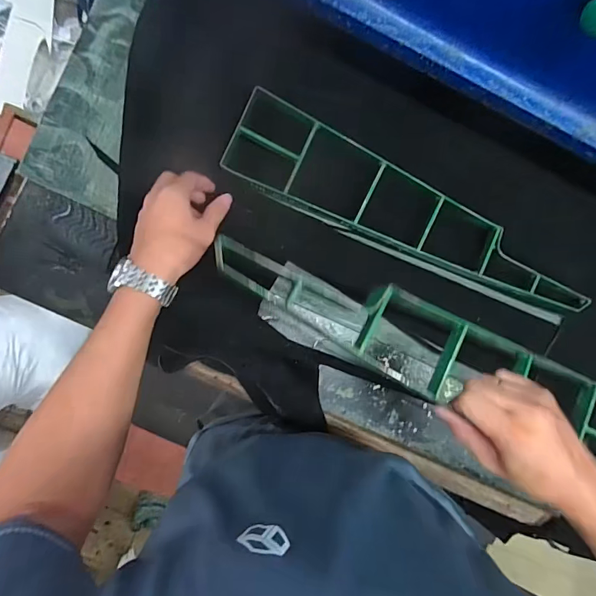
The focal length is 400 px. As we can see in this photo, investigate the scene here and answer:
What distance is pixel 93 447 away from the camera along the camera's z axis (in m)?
0.351

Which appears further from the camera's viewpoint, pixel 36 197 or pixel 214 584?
pixel 36 197

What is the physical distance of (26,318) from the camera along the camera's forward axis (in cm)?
121.4

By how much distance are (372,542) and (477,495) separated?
0.377 metres

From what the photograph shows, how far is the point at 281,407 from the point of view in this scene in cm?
50.0

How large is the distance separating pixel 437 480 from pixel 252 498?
0.338 meters

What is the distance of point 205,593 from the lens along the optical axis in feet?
0.642

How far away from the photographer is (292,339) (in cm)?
53.0

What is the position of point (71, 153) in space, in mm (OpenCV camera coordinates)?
(-276, -176, 477)

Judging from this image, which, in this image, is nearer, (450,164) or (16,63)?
(450,164)

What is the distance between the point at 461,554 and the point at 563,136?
415 millimetres

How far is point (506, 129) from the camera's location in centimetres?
51.4

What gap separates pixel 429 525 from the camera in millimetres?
286

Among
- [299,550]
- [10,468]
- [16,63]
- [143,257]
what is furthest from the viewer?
[16,63]

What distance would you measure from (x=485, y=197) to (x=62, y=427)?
0.568 m

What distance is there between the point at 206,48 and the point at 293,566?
0.544m

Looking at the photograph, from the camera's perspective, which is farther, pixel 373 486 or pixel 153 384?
pixel 153 384

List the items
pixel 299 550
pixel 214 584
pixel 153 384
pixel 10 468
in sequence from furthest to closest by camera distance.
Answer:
pixel 153 384 > pixel 10 468 > pixel 299 550 > pixel 214 584

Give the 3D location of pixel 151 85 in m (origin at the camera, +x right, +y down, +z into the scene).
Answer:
(-0.181, -0.263, 0.486)

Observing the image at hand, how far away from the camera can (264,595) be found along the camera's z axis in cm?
19.6

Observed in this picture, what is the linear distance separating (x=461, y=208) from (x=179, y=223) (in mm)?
339

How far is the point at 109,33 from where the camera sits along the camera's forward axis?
18.96 inches

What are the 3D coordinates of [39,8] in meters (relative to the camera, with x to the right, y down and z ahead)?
(-0.551, -0.616, 0.830)
